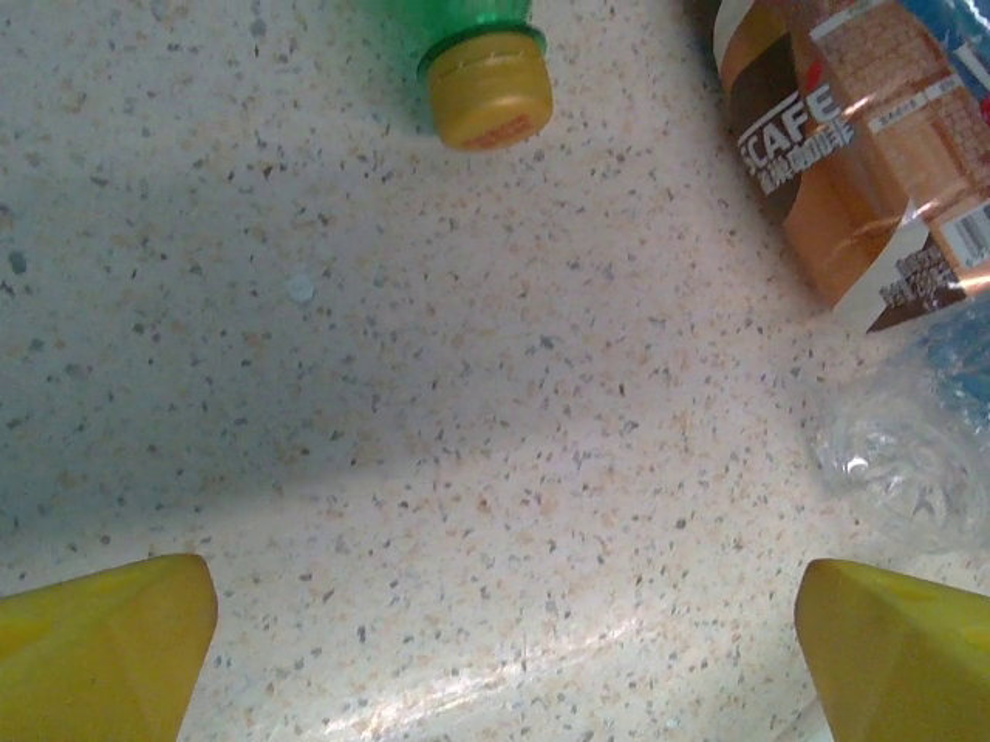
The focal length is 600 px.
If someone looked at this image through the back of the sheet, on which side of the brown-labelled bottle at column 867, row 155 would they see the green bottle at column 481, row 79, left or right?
right
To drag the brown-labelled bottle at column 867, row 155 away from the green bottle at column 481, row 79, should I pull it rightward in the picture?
yes
